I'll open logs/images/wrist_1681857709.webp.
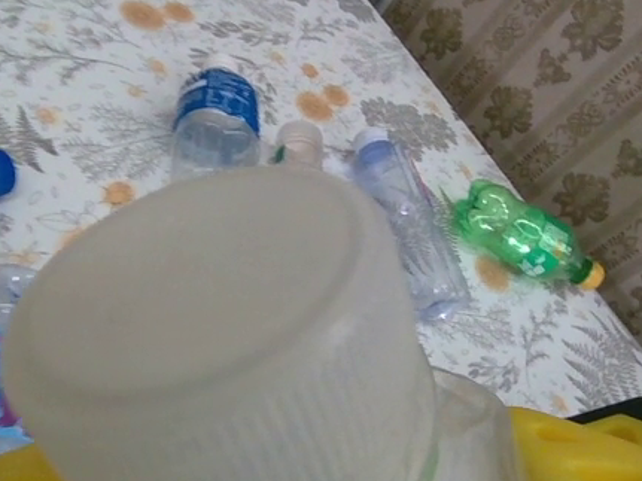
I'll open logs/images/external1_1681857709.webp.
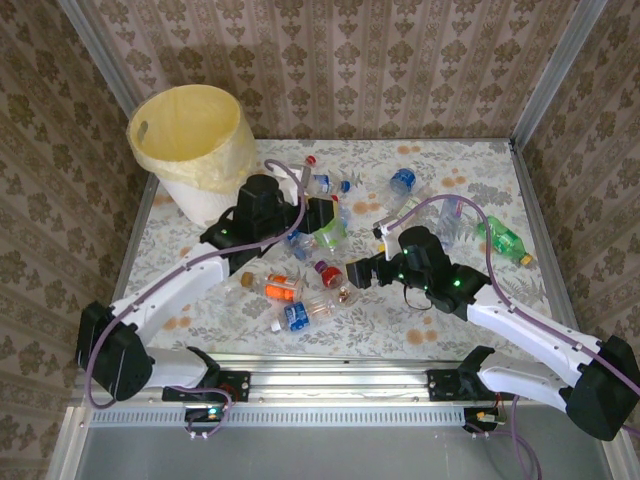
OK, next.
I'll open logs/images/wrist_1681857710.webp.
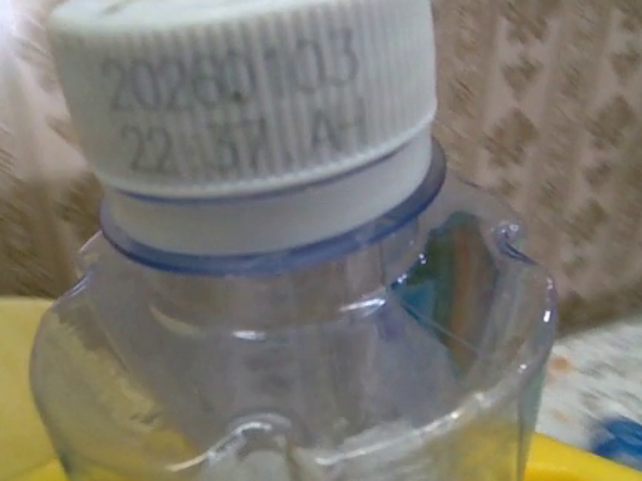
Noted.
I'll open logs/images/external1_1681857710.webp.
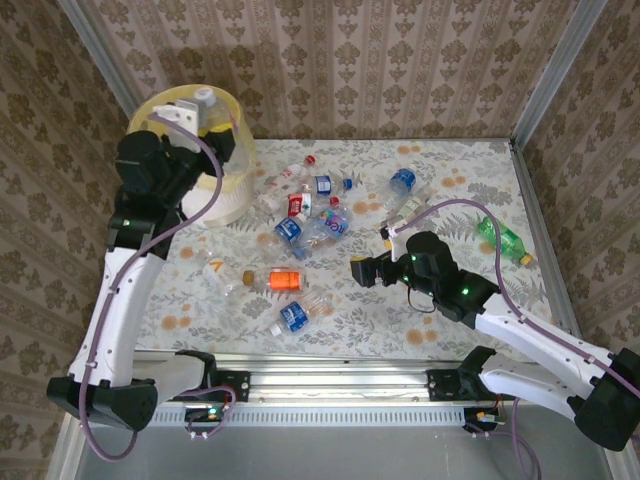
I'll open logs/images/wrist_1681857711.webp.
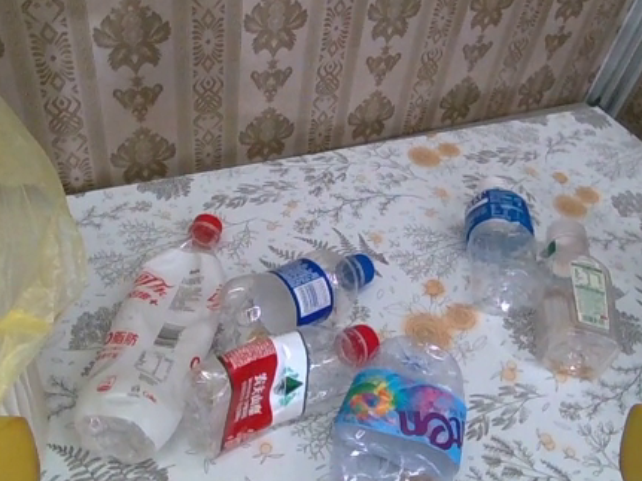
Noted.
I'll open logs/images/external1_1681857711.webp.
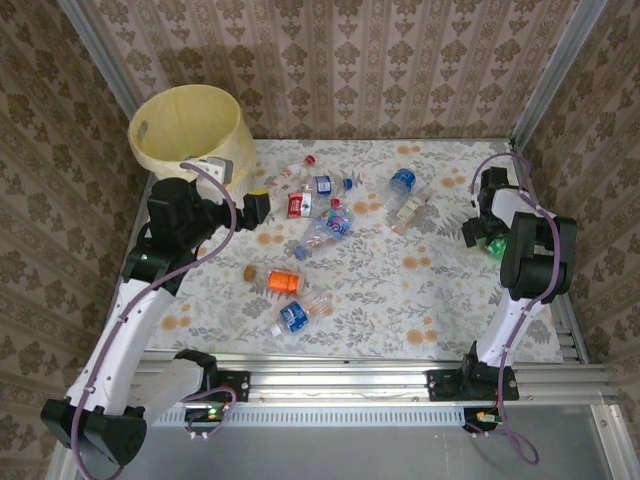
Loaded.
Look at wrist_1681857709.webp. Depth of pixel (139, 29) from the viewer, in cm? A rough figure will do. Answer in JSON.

{"value_cm": 52}

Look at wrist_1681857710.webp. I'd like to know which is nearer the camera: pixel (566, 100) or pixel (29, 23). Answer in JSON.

{"value": "pixel (29, 23)"}

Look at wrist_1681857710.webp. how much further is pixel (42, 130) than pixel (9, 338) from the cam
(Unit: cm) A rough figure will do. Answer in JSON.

{"value_cm": 7}

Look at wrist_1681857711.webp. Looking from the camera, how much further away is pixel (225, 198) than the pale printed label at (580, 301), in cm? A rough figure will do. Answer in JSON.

{"value_cm": 12}

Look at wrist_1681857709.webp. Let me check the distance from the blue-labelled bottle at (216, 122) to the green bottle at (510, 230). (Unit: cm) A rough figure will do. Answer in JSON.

{"value_cm": 29}

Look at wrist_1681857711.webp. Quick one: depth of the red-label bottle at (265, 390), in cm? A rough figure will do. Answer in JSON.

{"value_cm": 41}

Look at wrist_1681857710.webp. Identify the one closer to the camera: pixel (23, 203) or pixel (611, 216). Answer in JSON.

{"value": "pixel (23, 203)"}

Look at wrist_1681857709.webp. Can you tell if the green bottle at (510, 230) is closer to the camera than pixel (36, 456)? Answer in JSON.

{"value": false}

